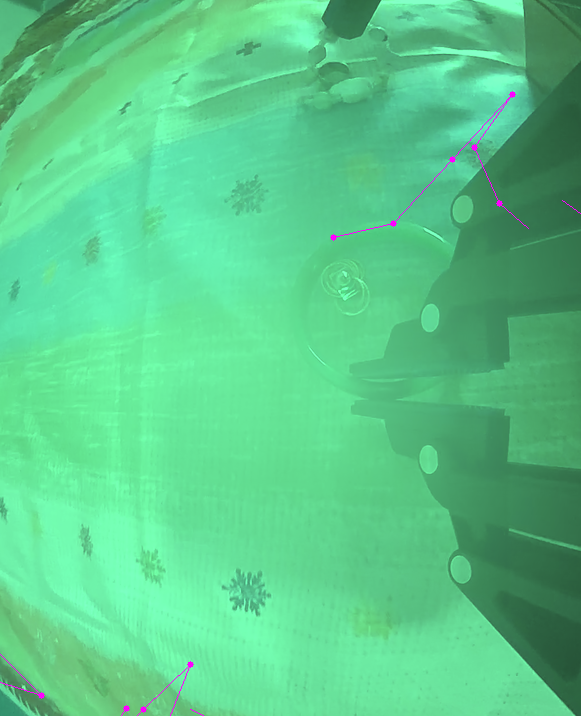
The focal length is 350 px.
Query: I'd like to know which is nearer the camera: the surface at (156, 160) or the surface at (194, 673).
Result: surface at (194, 673)
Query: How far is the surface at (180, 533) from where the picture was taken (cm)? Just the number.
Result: 14.5
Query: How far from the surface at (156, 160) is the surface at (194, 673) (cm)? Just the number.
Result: 30.2
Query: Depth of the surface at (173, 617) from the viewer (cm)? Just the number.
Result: 13.7
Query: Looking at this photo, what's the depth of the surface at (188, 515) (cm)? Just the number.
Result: 14.6
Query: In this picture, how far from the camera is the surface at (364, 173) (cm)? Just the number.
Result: 14.3
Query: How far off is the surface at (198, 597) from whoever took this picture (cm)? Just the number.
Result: 13.5
